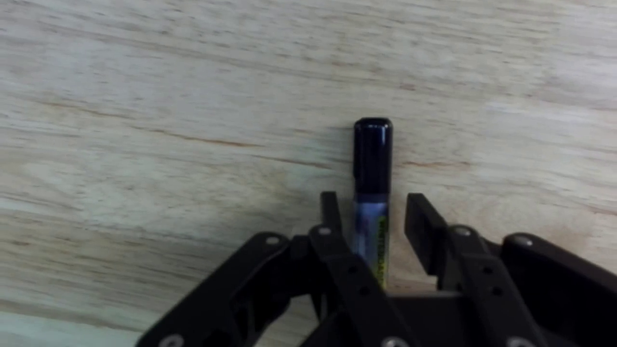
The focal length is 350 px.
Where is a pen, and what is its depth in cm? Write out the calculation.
Position in the image: (373, 197)
Edges: (354, 200), (389, 201)
Size in the image = sqrt((389 - 354)^2 + (201 - 200)^2) = 35 px
Physical size ≈ 1.6 cm
Distance from the camera = focal length * physical size / size in the image = 350 * 1.6 / 35 = 16.0 cm
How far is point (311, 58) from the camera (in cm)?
17.2
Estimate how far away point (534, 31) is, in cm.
17.2
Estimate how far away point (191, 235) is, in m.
0.181
